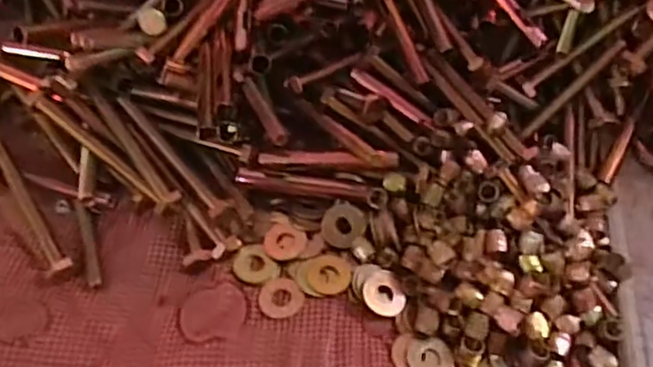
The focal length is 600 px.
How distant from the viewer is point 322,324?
1.037 feet

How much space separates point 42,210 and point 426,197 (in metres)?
0.225

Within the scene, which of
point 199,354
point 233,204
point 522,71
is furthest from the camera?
point 522,71

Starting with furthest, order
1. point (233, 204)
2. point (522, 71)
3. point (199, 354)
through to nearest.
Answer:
point (522, 71), point (233, 204), point (199, 354)

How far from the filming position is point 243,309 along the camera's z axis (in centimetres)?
32.0

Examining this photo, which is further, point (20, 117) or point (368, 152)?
point (20, 117)

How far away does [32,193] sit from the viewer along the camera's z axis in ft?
1.159

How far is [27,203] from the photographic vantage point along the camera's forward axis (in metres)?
0.351

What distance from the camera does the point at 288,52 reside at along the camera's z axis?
0.402 meters

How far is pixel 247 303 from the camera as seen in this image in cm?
32.2

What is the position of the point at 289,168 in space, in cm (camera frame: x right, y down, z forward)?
(-2.2, -0.9, 36.0)

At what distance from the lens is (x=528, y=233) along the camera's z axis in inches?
12.71

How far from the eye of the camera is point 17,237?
0.344m

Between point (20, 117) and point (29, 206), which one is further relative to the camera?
point (20, 117)

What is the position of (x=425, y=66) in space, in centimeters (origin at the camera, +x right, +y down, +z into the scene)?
(6.4, -7.6, 38.3)

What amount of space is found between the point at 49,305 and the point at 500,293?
0.236 meters

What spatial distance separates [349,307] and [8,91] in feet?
0.873

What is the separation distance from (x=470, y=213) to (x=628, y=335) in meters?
0.104

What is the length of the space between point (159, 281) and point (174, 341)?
0.125 feet

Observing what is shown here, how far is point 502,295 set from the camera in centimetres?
31.3

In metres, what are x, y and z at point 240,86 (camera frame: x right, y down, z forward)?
(-0.054, -0.061, 0.374)

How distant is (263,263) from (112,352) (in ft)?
0.293

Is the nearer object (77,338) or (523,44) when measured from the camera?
(77,338)
